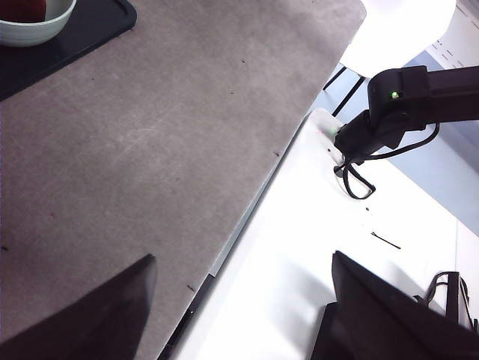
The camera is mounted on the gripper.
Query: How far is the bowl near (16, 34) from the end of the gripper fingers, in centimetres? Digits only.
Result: 31.8
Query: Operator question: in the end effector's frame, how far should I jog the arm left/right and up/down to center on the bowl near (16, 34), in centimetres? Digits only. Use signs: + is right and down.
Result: -20.6, -8.7
